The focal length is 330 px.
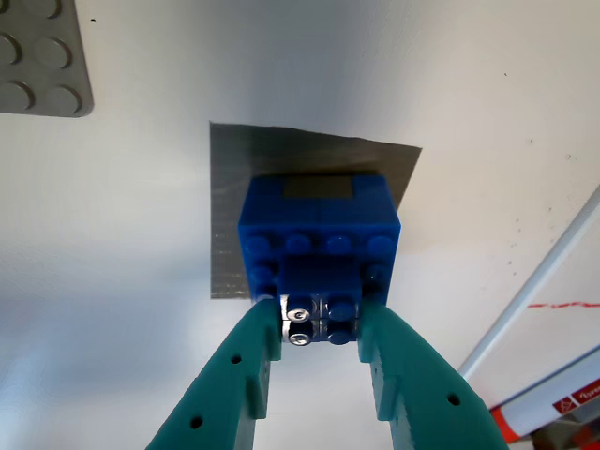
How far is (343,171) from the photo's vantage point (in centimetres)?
7.8

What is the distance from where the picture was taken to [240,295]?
10.6 cm

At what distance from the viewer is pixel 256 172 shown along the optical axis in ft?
0.251
